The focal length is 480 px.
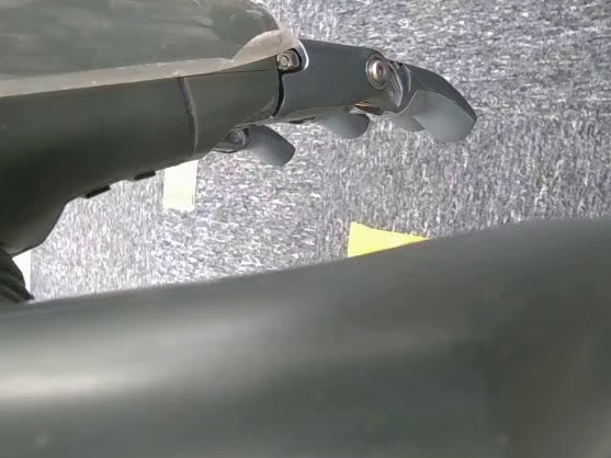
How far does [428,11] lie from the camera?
0.639 metres

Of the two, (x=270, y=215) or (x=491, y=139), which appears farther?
(x=270, y=215)

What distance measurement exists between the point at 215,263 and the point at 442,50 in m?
0.555

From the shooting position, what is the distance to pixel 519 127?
564mm

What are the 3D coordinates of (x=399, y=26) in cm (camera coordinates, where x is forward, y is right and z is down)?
(66.7, 13.4, -28.5)

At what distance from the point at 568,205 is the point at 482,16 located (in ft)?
0.863

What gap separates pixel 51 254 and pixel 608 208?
136.6 centimetres

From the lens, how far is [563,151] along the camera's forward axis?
0.531 m

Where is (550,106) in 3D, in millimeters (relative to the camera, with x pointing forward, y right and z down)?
(541, 288, -144)

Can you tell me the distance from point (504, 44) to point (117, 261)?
0.947 m

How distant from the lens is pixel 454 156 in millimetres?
617

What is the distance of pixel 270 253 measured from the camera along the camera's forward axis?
0.834 meters

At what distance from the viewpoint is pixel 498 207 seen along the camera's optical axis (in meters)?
0.580

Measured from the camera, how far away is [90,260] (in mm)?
1232

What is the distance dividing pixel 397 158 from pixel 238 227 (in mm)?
343

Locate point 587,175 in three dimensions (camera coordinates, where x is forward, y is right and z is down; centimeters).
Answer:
(51.5, 32.0, -6.1)

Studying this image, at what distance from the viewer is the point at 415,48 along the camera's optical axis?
2.142 feet

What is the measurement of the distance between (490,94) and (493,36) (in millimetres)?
72

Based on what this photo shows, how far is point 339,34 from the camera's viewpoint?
2.409 ft

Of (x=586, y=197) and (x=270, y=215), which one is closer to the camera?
(x=586, y=197)
